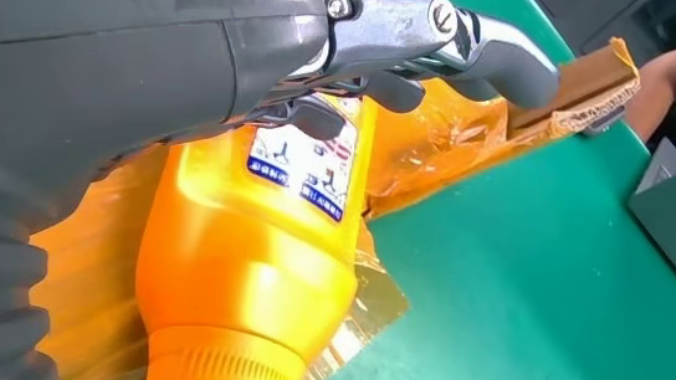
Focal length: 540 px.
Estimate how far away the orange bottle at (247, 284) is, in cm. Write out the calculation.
Actual size ≈ 6.7 cm
Edge pixels: (137, 272), (353, 297)
Size in the image = √((353 − 137)² + (297 − 272)²) = 217 px
Distance from the camera = focal length × actual size ÷ size in the image = 540 × 6.7 ÷ 217 = 16.7 cm
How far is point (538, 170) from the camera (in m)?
0.38
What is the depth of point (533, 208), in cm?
35.9
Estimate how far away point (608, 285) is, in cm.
37.9
